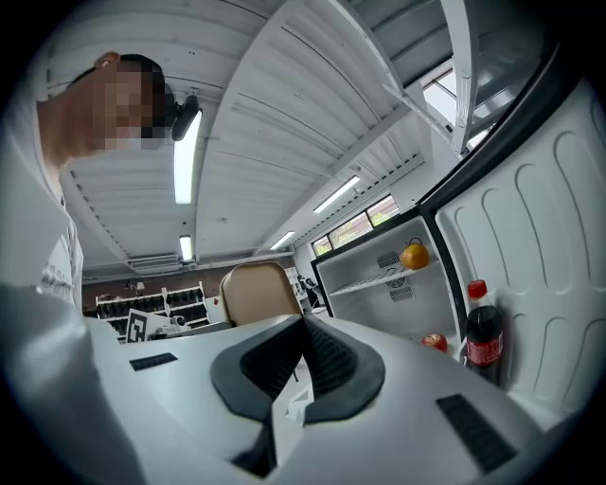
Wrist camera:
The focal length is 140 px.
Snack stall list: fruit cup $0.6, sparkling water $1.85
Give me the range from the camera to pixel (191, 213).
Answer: 2.15 meters
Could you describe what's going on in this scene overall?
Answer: A gripper with dark padded jaws is in front of a small open fridge that holds some fruit, with a bottle of dark drink by its door. A person in a light top, whose face is pixelated, stands on the left. Behind them is a large room with a white ribbed ceiling, bright strip lights, a tan chair and shelves along the far wall.
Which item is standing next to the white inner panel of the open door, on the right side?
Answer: Bottle
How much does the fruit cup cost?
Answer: $0.6
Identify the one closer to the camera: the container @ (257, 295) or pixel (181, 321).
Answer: the container @ (257, 295)
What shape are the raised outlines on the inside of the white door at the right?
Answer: Tall, rounded ovals
